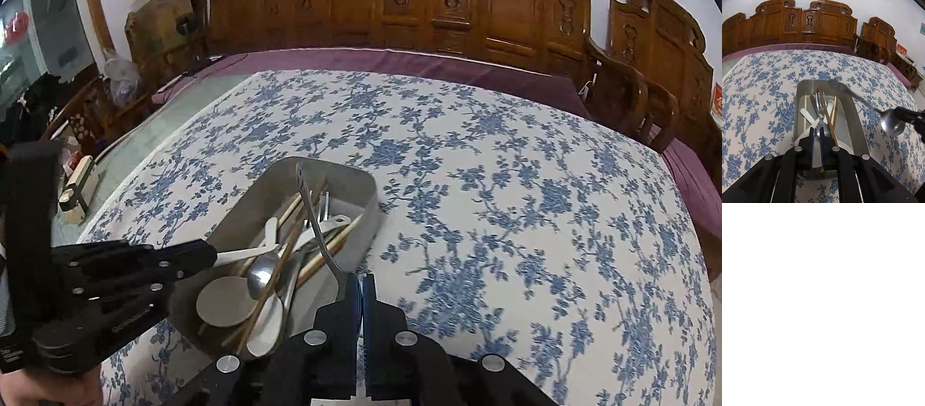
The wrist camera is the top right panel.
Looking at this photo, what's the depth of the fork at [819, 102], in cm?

About 23.6cm.

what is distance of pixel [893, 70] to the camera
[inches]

About 36.4in.

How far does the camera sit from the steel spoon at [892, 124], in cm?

About 13.1cm.

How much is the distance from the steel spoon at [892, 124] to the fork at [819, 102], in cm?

About 17.2cm.

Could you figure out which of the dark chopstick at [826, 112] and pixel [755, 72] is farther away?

Pixel [755, 72].

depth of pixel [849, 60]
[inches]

About 19.6in.

